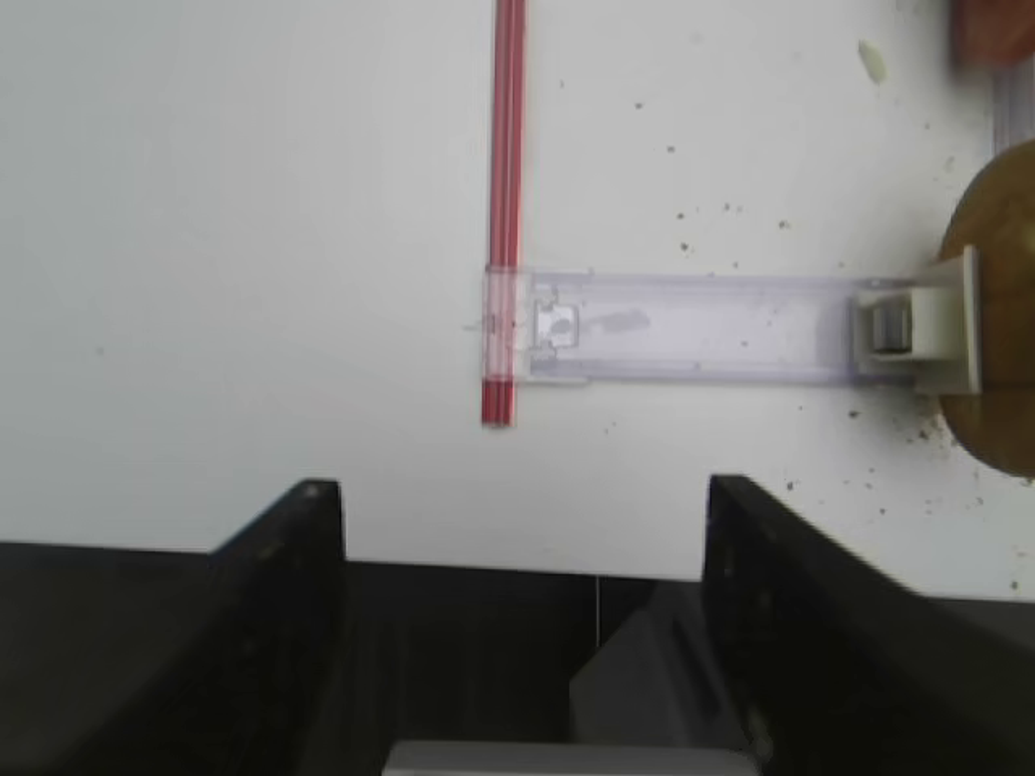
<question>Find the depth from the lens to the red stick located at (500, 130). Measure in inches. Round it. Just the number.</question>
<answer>11</answer>
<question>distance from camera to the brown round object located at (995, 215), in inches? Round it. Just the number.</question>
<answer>8</answer>
